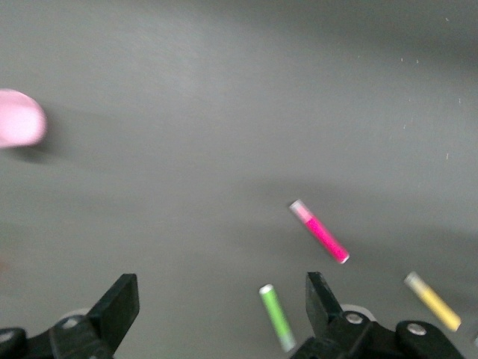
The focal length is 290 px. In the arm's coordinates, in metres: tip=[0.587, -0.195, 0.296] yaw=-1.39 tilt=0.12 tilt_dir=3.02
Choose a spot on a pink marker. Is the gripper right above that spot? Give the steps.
Pink marker: at (319, 232)
Spot straight below the gripper: (241, 183)
Gap right in the picture ≈ 0.125 m
Gap up in the picture ≈ -0.083 m
Picture right, in the arm's axes = (cos(yaw), sin(yaw)) = (cos(-1.39), sin(-1.39)) = (0.180, -0.984)
Picture up, in the arm's axes = (-sin(yaw), cos(yaw)) = (0.984, 0.180)
Move = gap right * picture right + gap up * picture up = 0.125 * (0.180, -0.984) + (-0.083) * (0.984, 0.180) = (-0.059, -0.138) m
Target = tip + move = (0.587, -0.195) + (-0.059, -0.138) = (0.528, -0.333) m
Length of the move = sqrt((-0.059)^2 + (-0.138)^2) = 0.150 m
Lined up (within 0.02 m)? 0.150 >= 0.02, so no
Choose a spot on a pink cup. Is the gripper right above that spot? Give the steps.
Pink cup: at (19, 127)
Spot straight below the gripper: (241, 183)
Gap right in the picture ≈ -0.313 m
Gap up in the picture ≈ 0.094 m
Picture right, in the arm's axes = (cos(yaw), sin(yaw)) = (cos(-1.39), sin(-1.39)) = (0.180, -0.984)
Picture up, in the arm's axes = (-sin(yaw), cos(yaw)) = (0.984, 0.180)
Move = gap right * picture right + gap up * picture up = -0.313 * (0.180, -0.984) + 0.094 * (0.984, 0.180) = (0.036, 0.325) m
Target = tip + move = (0.587, -0.195) + (0.036, 0.325) = (0.623, 0.130) m
Length of the move = sqrt(0.036^2 + 0.325^2) = 0.327 m
Lined up (within 0.02 m)? 0.327 >= 0.02, so no
